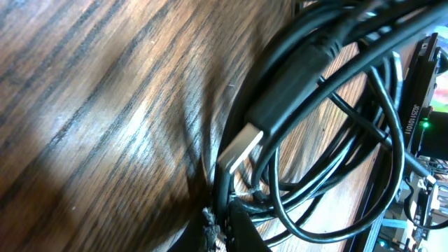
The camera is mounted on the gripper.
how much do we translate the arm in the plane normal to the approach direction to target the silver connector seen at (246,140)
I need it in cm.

right by 0.9 cm, up by 3.2 cm

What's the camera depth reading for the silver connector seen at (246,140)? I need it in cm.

8.1 cm

